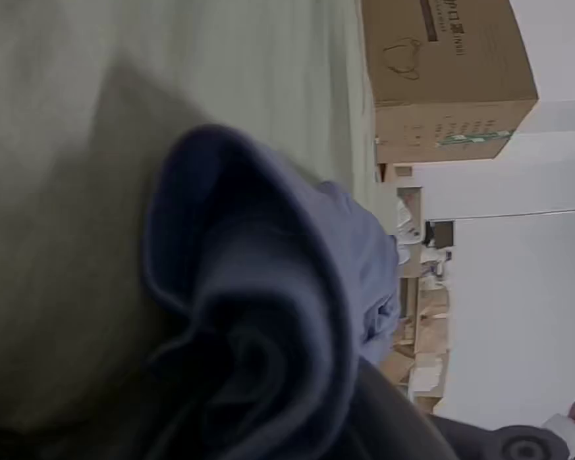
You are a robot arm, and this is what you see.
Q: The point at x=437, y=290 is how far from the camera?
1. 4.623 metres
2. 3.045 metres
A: 2.
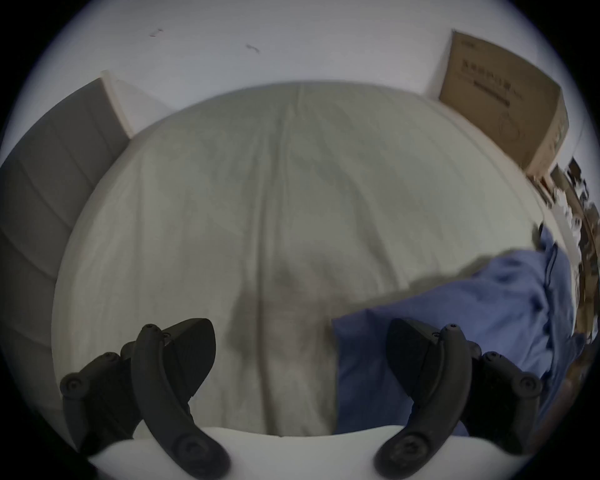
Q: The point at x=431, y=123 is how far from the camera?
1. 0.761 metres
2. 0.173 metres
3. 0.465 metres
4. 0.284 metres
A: 4.
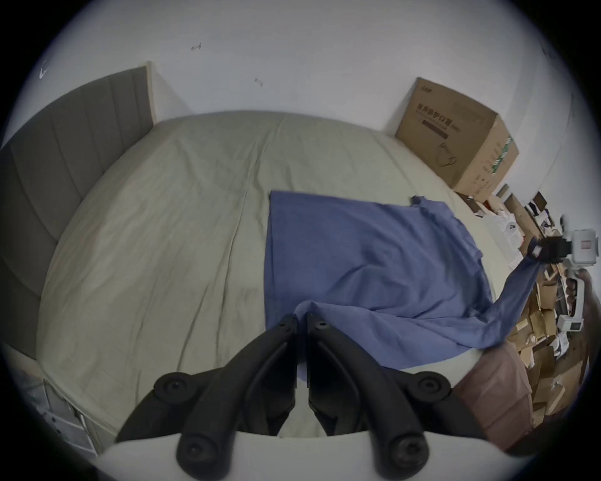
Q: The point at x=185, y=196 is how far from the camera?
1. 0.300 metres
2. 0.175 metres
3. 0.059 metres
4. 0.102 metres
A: 1.
